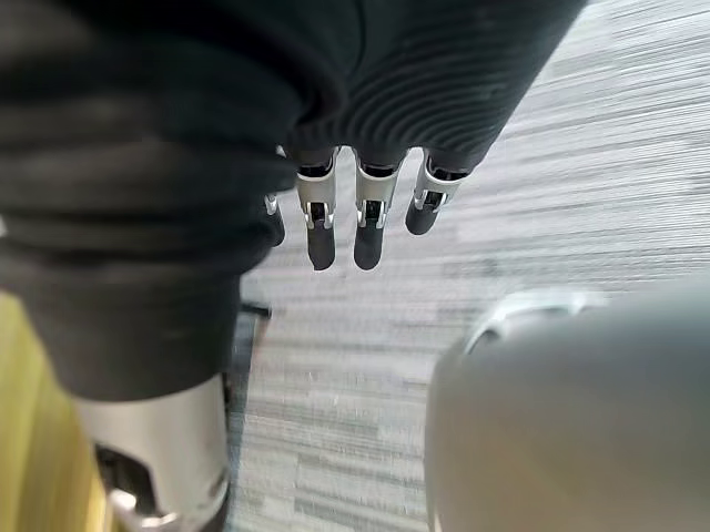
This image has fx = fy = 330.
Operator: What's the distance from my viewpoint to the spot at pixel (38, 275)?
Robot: The camera is separated from the spot at pixel (38, 275) by 1.7 inches.
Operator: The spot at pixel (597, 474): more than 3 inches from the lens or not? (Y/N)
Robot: Y
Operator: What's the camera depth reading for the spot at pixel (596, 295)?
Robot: The spot at pixel (596, 295) lies at roughly 18.7 inches from the camera.
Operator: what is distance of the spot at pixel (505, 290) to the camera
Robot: Relative to the camera, the spot at pixel (505, 290) sits at a depth of 20.8 inches.
